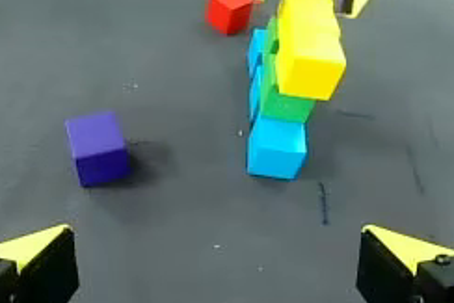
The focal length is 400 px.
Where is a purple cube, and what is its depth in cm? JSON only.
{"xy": [97, 144], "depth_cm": 21.0}
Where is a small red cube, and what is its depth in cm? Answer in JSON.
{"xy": [229, 6], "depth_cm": 34.1}
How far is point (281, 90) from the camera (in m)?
0.22
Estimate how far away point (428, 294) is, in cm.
6.2
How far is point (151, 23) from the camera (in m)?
0.35
